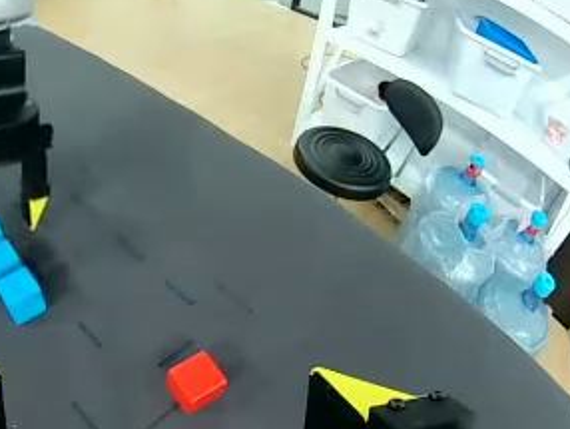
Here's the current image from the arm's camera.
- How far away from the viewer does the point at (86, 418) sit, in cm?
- 25.2 cm
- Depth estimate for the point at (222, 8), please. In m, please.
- 3.051 m
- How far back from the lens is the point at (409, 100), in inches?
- 46.3 in
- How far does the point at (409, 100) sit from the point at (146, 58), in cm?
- 164.1 cm
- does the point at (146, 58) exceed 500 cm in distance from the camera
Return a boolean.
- False
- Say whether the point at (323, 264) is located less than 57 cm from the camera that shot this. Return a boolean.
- True
